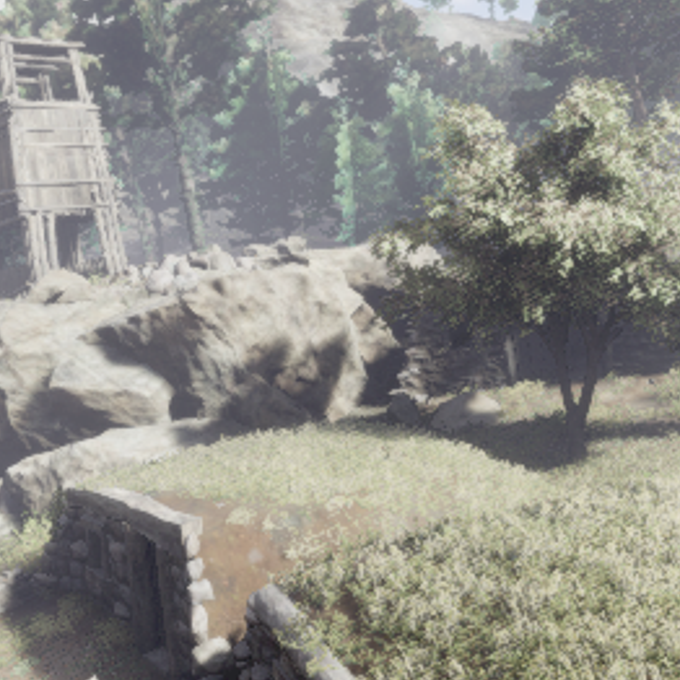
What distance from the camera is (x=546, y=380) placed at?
71.5 ft

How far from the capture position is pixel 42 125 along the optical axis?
28.7m

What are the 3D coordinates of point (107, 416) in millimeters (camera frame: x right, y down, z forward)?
(-5708, 1771, 21156)

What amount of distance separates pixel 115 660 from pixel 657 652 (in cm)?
989

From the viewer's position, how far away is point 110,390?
20870 mm

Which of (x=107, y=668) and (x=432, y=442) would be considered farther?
(x=432, y=442)

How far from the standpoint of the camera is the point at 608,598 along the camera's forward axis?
25.3ft

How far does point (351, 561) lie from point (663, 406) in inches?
434

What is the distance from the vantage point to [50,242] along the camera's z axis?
1128 inches

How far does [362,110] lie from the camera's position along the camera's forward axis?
133ft

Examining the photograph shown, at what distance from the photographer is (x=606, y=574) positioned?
8207mm

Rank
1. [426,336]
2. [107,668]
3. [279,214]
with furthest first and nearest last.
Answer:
[279,214]
[426,336]
[107,668]

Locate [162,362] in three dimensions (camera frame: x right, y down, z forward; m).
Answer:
(-4.43, 0.44, 21.23)

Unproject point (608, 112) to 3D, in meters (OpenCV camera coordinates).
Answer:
(5.08, -4.32, 15.08)

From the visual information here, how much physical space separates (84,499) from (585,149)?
1119cm

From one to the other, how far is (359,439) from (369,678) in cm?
785

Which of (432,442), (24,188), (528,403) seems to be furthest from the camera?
(24,188)

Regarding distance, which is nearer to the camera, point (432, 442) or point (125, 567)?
point (125, 567)

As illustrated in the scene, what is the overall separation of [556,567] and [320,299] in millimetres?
14511

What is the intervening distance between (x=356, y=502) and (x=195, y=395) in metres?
8.84

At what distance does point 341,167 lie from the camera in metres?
34.0

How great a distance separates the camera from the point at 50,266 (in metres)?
28.6
